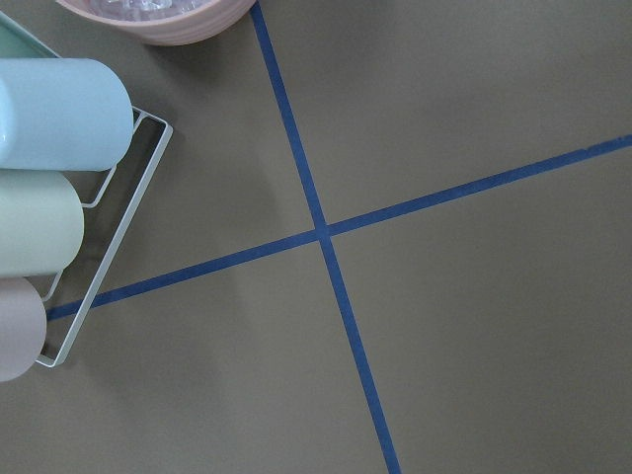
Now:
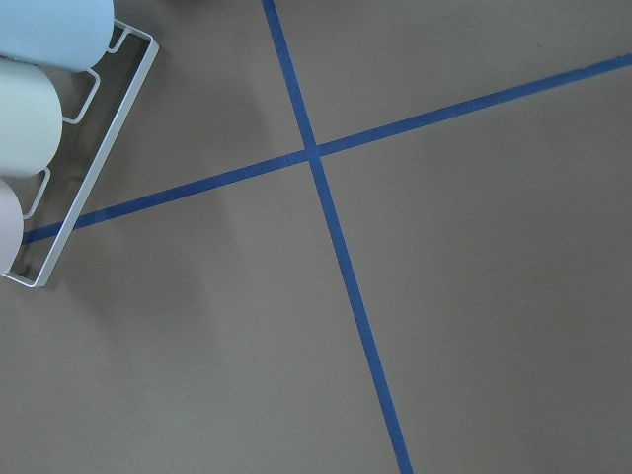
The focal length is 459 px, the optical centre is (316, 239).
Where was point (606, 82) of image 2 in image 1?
[609, 162]
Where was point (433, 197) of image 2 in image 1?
[440, 275]
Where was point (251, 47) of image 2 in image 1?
[262, 129]
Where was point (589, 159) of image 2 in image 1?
[592, 237]
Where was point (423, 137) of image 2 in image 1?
[430, 217]
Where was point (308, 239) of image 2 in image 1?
[319, 317]
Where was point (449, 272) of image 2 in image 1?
[457, 349]
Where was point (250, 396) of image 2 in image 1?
out of view
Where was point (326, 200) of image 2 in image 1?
[336, 279]
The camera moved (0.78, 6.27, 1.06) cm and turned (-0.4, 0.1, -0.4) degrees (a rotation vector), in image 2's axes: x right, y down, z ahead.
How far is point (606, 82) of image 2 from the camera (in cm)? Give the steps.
Match in image 1: (609, 162)
Lens distortion: small
With the camera's turn undone = (609, 162) rotated by (0.4, -0.1, 0.4) degrees = (609, 161)
Disparity in y = 161 - 82 = 79 px
Pixels from centre = 161 - 239 = -78 px
Depth = (focal length * move down - pixels from centre * move ahead) / disparity = (459 * 6.27 - (-78) * 1.06) / 79 = (2877.93 - (-82.68)) / 79 = 2960.61 / 79 = 37.5 cm
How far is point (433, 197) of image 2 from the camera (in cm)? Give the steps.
Match in image 1: (440, 275)
Lens distortion: small
With the camera's turn undone = (440, 275) rotated by (0.4, -0.1, 0.4) degrees = (439, 273)
Disparity in y = 273 - 197 = 76 px
Pixels from centre = 273 - 239 = 34 px
Depth = (focal length * move down - pixels from centre * move ahead) / disparity = (459 * 6.27 - 34 * 1.06) / 76 = (2877.93 - 36.04) / 76 = 2841.89 / 76 = 37.4 cm
